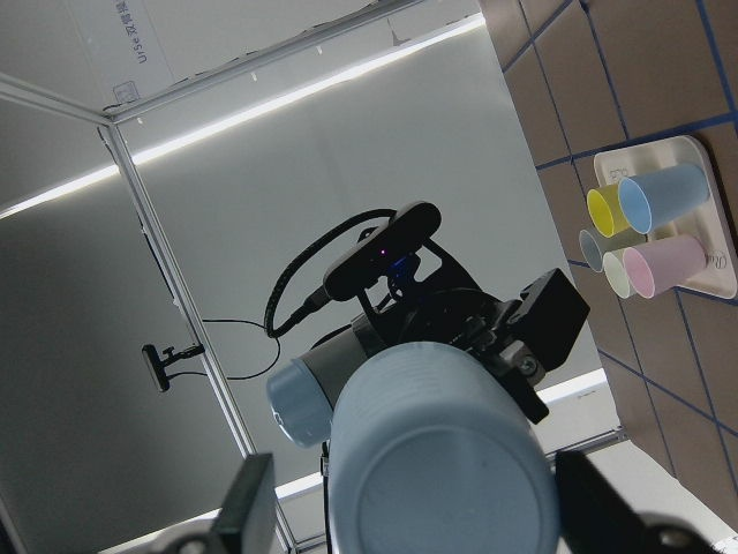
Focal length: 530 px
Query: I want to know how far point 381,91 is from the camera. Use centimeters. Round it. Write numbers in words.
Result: two hundred forty-three centimetres
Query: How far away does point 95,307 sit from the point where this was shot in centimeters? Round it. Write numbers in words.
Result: two hundred fifty-six centimetres
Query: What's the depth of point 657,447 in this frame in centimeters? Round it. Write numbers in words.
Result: one hundred eighteen centimetres
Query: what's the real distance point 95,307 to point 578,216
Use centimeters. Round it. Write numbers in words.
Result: two hundred thirty centimetres
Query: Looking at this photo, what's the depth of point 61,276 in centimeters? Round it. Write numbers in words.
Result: two hundred fifty-four centimetres
